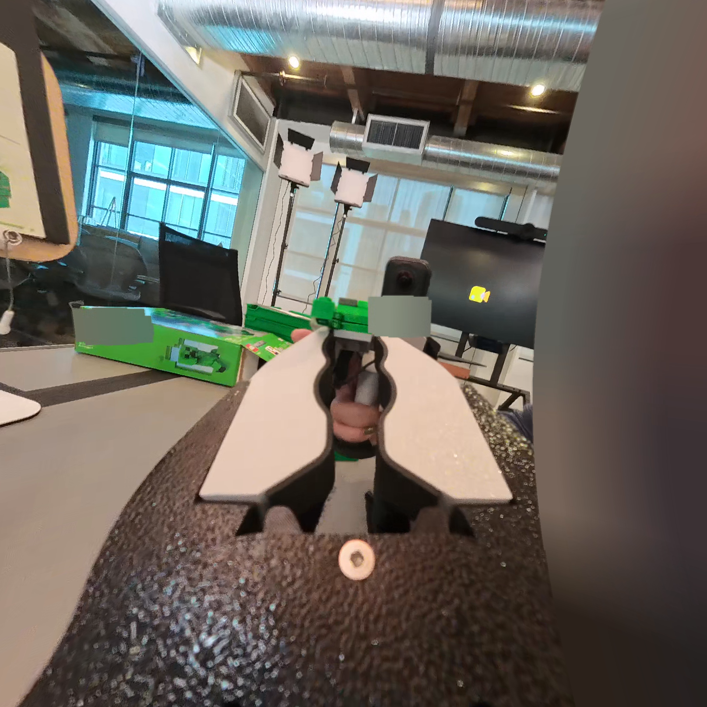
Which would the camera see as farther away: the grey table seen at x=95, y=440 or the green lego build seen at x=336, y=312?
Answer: the grey table
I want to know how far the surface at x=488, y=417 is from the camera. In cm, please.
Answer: approximately 8.3 centimeters
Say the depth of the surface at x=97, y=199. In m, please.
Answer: approximately 4.790 meters
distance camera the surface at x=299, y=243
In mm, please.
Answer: approximately 4554 millimeters
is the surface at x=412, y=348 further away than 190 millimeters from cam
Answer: no
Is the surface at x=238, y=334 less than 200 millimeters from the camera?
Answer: no
